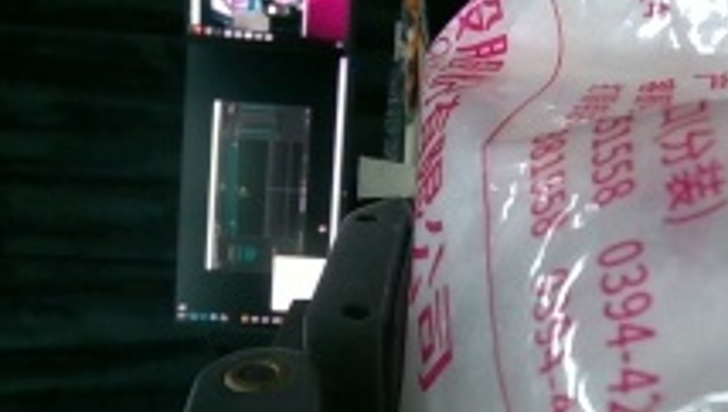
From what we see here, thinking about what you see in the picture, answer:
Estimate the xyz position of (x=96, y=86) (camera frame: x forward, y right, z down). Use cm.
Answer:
(211.2, -69.7, -31.1)

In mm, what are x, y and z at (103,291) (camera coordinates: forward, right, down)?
(2137, -703, 238)

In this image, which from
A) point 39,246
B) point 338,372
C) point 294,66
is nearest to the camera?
point 338,372

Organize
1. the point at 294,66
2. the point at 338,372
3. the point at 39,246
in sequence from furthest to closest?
1. the point at 39,246
2. the point at 294,66
3. the point at 338,372

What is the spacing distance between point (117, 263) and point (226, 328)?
17.24 inches

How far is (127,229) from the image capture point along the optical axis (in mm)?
2125

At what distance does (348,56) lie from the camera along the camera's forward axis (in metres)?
1.807

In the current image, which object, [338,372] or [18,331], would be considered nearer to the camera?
[338,372]

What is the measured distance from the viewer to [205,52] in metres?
1.835

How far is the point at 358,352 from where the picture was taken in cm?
8.5

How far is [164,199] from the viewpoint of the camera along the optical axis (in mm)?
2113

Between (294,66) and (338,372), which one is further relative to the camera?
(294,66)

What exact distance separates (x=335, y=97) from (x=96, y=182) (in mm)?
745

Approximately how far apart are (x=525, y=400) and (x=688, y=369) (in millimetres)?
17

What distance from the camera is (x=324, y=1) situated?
1801mm

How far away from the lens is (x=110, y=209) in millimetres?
2125

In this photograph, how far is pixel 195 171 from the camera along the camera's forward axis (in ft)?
6.048

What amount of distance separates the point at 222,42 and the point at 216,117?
0.175 meters

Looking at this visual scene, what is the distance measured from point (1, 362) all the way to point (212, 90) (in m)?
1.006

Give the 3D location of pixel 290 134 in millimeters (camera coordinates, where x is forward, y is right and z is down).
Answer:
(1821, -166, -167)

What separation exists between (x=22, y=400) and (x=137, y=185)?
0.684 m

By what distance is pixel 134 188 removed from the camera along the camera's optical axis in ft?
6.946

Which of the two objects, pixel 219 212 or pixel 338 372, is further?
pixel 219 212
